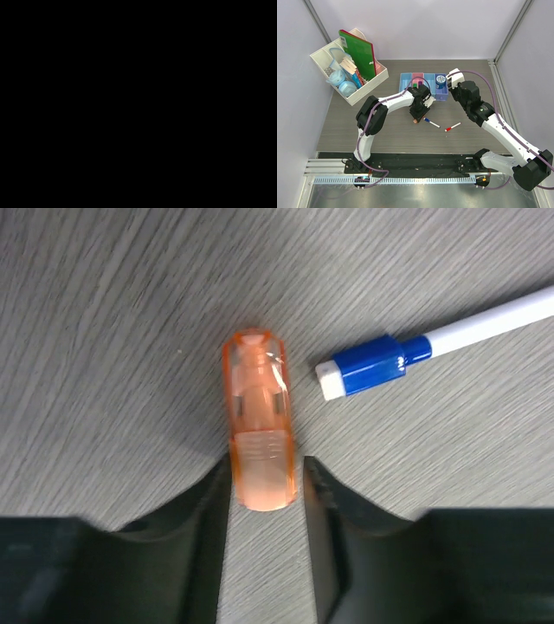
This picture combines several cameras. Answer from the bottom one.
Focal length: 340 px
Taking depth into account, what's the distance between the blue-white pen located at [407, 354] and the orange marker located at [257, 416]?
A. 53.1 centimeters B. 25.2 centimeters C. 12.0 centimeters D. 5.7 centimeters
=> D. 5.7 centimeters
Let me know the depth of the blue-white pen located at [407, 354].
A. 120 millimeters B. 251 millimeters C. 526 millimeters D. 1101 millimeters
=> A. 120 millimeters
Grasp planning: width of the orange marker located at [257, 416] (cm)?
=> 2.2 centimeters
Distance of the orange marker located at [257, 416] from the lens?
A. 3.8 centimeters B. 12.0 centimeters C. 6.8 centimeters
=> B. 12.0 centimeters
